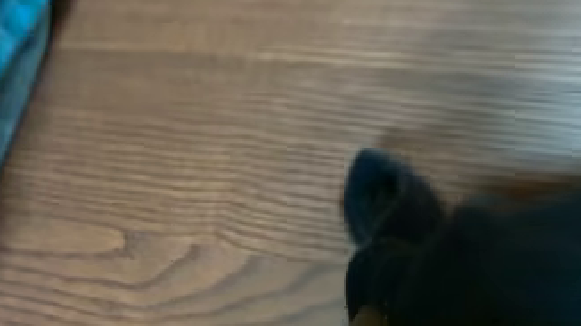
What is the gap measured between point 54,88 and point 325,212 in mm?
155

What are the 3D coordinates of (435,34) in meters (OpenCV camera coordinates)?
(0.063, -0.056, 0.245)

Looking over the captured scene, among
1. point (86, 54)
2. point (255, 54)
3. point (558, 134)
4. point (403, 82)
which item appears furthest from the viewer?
point (86, 54)

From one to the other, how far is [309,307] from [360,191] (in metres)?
0.058

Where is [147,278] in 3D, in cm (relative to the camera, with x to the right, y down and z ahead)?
(-6.6, 5.5, 29.8)

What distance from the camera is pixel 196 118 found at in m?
0.288

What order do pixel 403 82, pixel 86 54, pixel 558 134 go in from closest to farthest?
pixel 558 134 → pixel 403 82 → pixel 86 54

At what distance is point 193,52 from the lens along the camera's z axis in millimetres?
288

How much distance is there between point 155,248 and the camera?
0.973 ft

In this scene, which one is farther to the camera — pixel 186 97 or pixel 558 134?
pixel 186 97

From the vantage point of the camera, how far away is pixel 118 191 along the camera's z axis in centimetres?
30.4

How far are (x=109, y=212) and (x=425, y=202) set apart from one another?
156 mm

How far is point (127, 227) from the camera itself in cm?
30.2

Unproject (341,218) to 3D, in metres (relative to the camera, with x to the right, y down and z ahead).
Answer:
(0.023, 0.025, 0.262)

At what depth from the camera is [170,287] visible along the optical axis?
294 millimetres

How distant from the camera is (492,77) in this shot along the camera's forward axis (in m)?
0.236

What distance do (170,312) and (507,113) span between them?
183 mm

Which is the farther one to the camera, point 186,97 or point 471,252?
point 186,97

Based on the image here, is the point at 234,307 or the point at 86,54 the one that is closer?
the point at 234,307

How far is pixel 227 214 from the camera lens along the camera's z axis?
28.3 centimetres

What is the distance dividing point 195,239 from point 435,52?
0.467ft

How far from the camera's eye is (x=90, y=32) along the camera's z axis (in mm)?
309

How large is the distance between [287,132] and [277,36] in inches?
1.77
